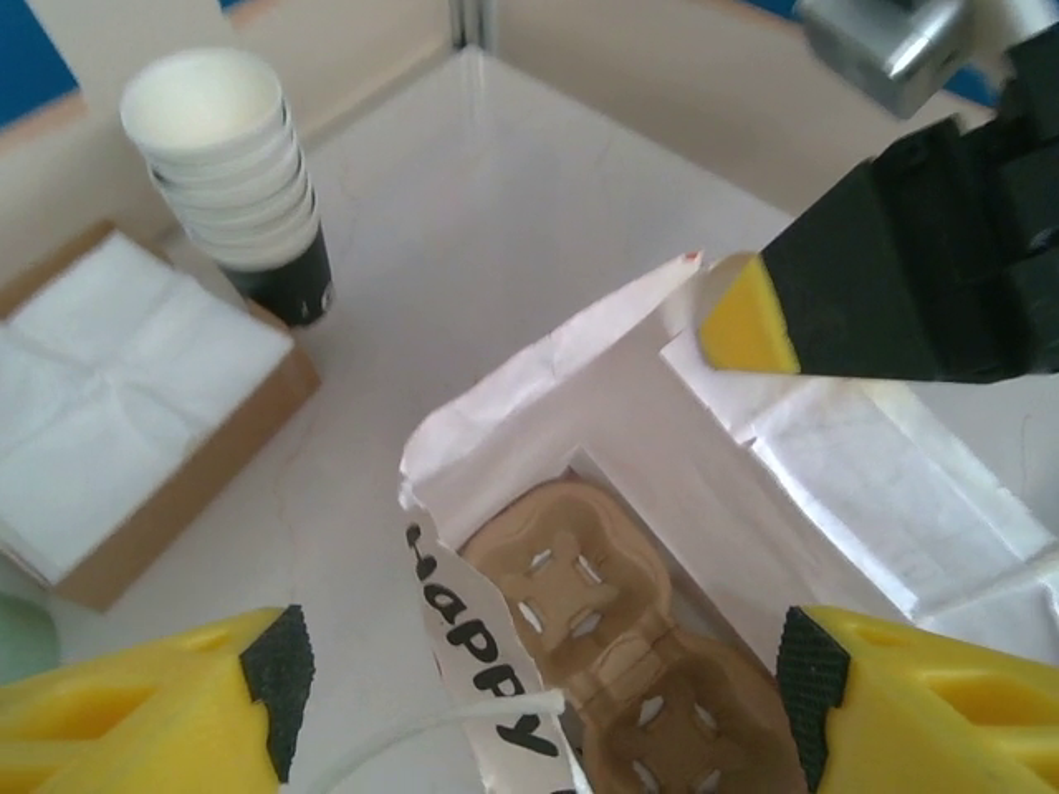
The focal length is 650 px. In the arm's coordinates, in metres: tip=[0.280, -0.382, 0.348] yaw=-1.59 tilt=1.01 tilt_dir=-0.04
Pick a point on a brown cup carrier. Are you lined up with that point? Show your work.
Brown cup carrier: at (637, 662)
Where the gripper would land if lowered vertically: (523, 760)
Error right in the picture ≈ 0.060 m
Error up in the picture ≈ 0.044 m
Picture right, in the arm's axes = (cos(yaw), sin(yaw)) = (cos(-1.59), sin(-1.59)) = (-0.019, -1.000)
Picture up, in the arm's axes = (-sin(yaw), cos(yaw)) = (1.000, -0.019)
Move = error right × picture right + error up × picture up = 0.060 × (-0.019, -1.000) + 0.044 × (1.000, -0.019) = (0.043, -0.061) m
New position = tip + move = (0.280, -0.382) + (0.043, -0.061) = (0.323, -0.443) m
Distance to move = √(0.043² + (-0.061)²) = 0.075 m
Lined up (within 0.02 m)? 0.075 ≥ 0.02, so no
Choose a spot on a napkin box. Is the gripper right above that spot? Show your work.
Napkin box: at (116, 397)
Where the gripper would land if lowered vertically: (523, 760)
Error right in the picture ≈ -0.274 m
Error up in the picture ≈ 0.209 m
Picture right, in the arm's axes = (cos(yaw), sin(yaw)) = (cos(-1.59), sin(-1.59)) = (-0.019, -1.000)
Picture up, in the arm's axes = (-sin(yaw), cos(yaw)) = (1.000, -0.019)
Move = error right × picture right + error up × picture up = -0.274 × (-0.019, -1.000) + 0.209 × (1.000, -0.019) = (0.214, 0.270) m
New position = tip + move = (0.280, -0.382) + (0.214, 0.270) = (0.494, -0.112) m
Distance to move = √(0.214² + 0.270²) = 0.345 m
Lined up (within 0.02 m)? 0.345 ≥ 0.02, so no
